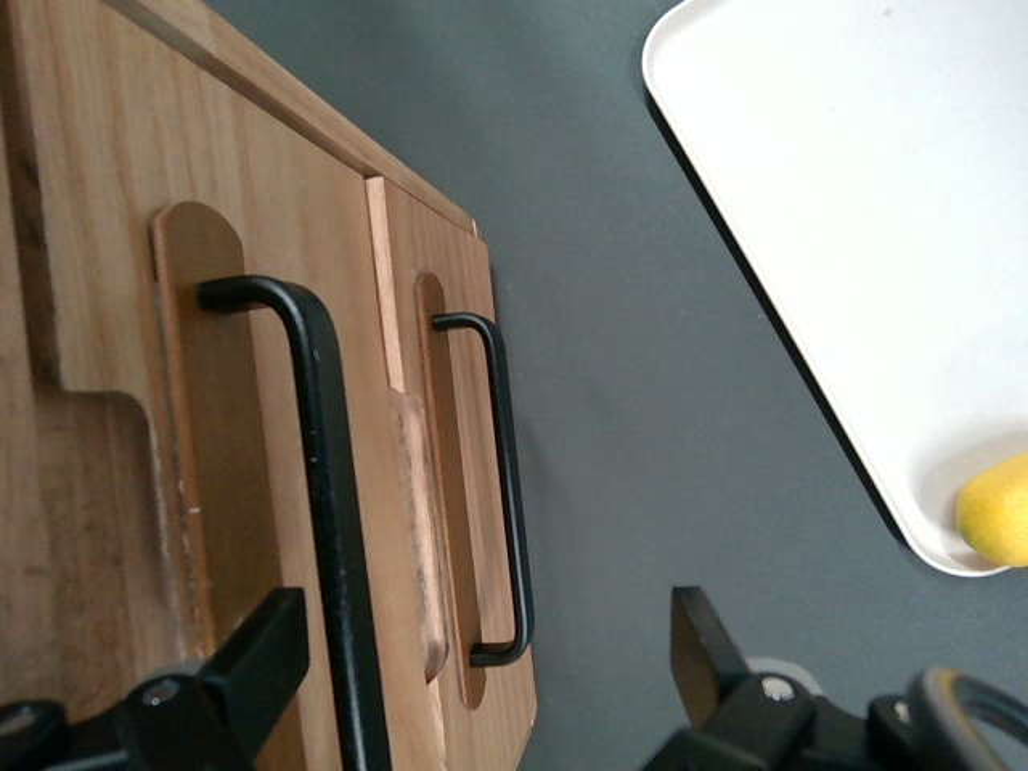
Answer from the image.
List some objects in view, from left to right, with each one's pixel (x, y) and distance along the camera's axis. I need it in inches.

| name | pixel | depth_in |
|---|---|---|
| wooden cabinet | [137, 538] | 5.3 |
| white tray | [868, 161] | 14.3 |

